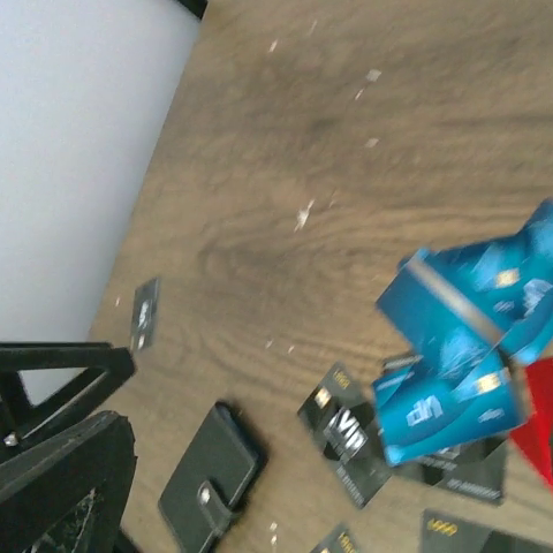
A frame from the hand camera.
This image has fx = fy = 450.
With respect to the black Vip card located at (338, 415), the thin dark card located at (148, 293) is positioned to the left in the frame.
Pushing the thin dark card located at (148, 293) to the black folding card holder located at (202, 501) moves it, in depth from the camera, closer
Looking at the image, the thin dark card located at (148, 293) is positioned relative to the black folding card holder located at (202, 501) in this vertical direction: up.
